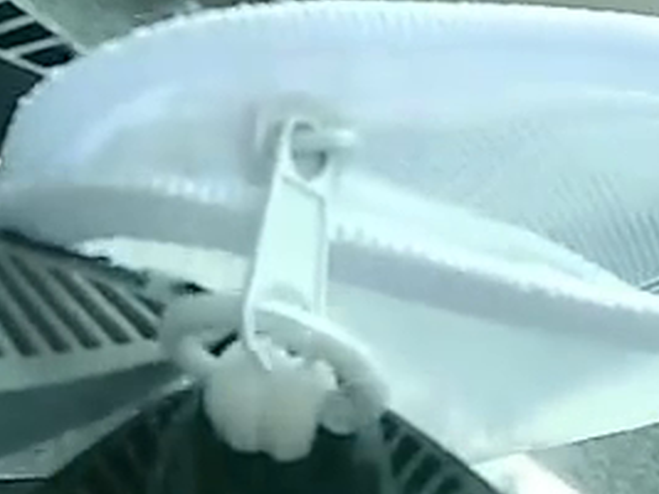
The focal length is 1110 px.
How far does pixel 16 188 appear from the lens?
0.428 feet

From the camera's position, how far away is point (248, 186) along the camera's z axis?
0.118 m

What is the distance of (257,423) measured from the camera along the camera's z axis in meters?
0.115

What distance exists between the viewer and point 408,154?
0.122 meters

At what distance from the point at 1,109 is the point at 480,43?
60 millimetres

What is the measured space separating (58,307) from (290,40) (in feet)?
0.117

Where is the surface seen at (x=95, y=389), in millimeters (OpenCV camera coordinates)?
(-23, 14, 112)

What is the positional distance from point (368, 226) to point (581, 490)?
0.255 meters

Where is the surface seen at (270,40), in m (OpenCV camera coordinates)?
(-0.006, -0.021, 0.111)

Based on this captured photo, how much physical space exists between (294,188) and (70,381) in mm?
29

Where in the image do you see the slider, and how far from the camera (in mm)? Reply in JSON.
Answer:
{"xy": [299, 146], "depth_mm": 116}

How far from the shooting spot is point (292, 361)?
4.48 inches

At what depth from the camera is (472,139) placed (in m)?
0.126

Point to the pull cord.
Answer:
[262,393]

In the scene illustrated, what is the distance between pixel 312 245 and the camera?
0.114 meters

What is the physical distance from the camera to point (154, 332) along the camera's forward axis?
4.98 inches
